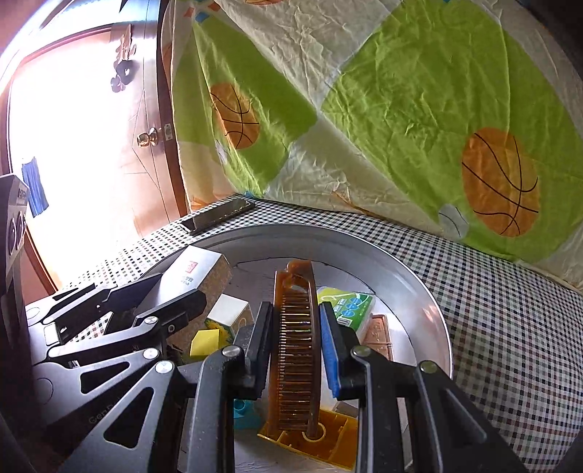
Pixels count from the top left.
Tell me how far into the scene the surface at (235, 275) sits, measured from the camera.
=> 26.4 cm
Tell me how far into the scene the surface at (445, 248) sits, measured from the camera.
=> 30.4 cm
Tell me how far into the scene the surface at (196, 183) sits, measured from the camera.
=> 57.2 cm
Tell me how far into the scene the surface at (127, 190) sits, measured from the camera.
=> 93.6 cm
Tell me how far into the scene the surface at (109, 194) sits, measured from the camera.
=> 108.6 cm
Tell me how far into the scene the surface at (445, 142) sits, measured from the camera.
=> 23.3 cm
